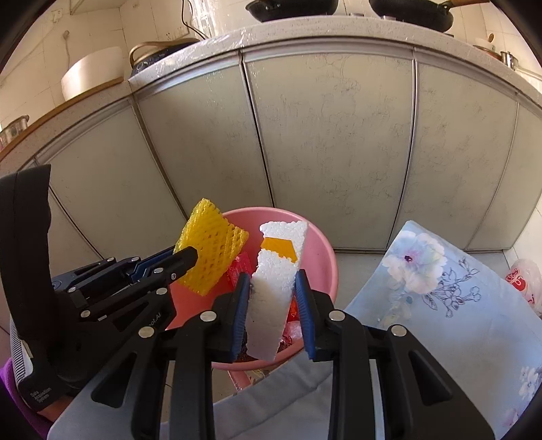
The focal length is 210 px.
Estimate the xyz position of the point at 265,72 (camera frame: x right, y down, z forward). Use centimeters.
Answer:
(-1.7, -33.9, 37.7)

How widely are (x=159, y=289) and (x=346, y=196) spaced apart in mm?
555

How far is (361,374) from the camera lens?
47 mm

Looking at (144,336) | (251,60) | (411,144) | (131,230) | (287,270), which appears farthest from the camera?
(131,230)

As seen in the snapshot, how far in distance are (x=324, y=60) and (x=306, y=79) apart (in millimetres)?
61

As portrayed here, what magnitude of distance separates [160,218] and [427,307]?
75.7cm

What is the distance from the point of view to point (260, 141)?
51.4cm

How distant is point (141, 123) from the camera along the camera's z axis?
51.2cm

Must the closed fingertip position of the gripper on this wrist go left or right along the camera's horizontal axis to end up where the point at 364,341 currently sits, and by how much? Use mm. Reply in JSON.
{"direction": "right", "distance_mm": 33}

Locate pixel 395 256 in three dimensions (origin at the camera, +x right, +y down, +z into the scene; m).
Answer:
(0.141, 0.037, 0.207)

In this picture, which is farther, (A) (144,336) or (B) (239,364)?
(B) (239,364)

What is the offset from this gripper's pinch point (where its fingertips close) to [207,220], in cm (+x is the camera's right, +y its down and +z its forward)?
(-5.9, -4.0, 5.1)

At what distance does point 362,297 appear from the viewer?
0.184 m

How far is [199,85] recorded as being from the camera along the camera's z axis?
41.9cm

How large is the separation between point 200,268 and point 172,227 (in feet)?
2.078

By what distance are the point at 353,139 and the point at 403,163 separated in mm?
150

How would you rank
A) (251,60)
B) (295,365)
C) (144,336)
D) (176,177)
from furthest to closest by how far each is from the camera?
(176,177)
(251,60)
(295,365)
(144,336)

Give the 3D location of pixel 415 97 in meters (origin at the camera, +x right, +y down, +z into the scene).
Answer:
(0.323, -0.285, 0.322)

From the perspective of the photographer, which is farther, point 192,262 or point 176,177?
point 176,177

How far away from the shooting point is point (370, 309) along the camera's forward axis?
173 millimetres

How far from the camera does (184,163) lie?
0.611 metres

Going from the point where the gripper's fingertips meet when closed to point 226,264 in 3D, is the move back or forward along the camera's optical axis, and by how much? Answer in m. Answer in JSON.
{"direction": "forward", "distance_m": 0.058}

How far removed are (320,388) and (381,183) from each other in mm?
519

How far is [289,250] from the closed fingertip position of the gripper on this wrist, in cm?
2.2

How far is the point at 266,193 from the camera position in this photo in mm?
628

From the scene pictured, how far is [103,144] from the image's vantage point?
1.321 ft

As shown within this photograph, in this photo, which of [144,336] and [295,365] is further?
[295,365]
